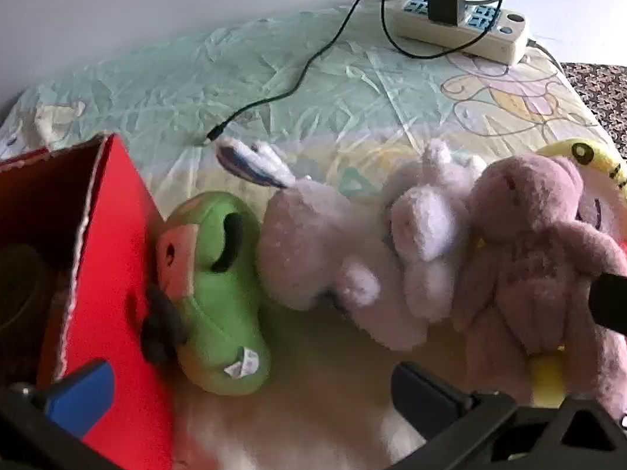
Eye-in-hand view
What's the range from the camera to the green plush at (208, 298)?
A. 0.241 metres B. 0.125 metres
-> A
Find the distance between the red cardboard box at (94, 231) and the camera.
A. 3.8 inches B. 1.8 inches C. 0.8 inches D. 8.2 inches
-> D
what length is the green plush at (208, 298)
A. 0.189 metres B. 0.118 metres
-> B
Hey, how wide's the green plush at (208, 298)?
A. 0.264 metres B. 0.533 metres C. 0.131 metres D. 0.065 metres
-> D
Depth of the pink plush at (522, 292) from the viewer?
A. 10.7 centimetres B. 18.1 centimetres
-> B
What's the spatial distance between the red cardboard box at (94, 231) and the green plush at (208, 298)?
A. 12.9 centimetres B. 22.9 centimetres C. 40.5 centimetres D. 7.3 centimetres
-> D
